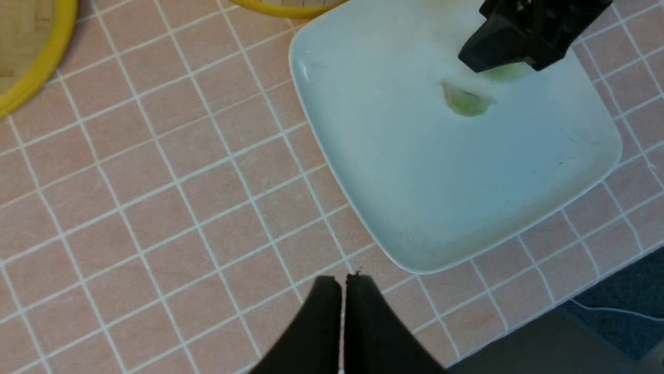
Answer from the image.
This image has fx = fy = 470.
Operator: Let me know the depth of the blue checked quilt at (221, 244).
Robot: no blue checked quilt visible
Operator: So how far away from us is the pink tiled tabletop at (155, 207) in this picture?
Robot: 37.9 cm
